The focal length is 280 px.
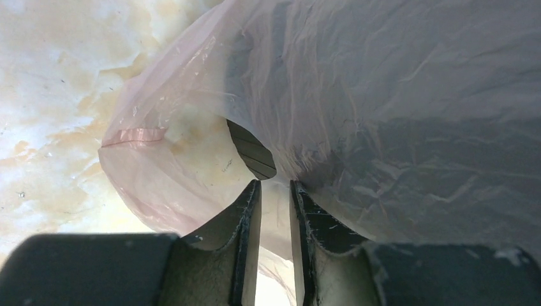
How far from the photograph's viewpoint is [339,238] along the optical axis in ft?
0.250

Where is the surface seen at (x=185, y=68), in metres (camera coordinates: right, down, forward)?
(-0.058, -0.055, 0.178)

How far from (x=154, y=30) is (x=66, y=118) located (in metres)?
0.073

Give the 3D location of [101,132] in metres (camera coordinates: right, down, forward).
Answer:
(-0.104, -0.012, 0.163)

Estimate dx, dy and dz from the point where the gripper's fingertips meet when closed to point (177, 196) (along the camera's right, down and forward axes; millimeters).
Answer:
(-69, 11, 44)

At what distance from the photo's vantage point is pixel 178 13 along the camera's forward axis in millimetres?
178

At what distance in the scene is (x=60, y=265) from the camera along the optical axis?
3.2cm

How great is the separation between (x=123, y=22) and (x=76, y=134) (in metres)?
0.071

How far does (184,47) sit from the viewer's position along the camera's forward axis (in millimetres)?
175

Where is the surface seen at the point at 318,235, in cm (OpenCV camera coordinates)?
(1.3, 2.4, 8.0)

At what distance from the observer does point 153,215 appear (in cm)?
18.4

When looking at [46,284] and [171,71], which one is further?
[171,71]

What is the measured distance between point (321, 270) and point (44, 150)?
0.163 m

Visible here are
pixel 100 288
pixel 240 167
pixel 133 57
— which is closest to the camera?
pixel 100 288

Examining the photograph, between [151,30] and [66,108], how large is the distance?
0.067 meters

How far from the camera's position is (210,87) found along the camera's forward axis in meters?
0.191

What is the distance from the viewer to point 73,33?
5.89 inches

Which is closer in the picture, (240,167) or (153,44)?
(153,44)

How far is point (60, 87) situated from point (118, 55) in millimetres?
36

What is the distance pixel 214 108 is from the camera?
0.192 m

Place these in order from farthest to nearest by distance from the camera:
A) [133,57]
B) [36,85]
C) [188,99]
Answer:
1. [188,99]
2. [133,57]
3. [36,85]

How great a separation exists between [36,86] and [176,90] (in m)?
0.072

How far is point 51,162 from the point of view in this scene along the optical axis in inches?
5.99

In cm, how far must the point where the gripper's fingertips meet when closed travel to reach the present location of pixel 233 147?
7.6

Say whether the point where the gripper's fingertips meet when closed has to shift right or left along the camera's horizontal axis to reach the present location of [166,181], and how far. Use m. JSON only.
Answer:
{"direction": "left", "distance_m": 0.075}

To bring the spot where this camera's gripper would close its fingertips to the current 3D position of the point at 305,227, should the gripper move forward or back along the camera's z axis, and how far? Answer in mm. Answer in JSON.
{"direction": "back", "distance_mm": 57}

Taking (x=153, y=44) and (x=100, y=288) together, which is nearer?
(x=100, y=288)
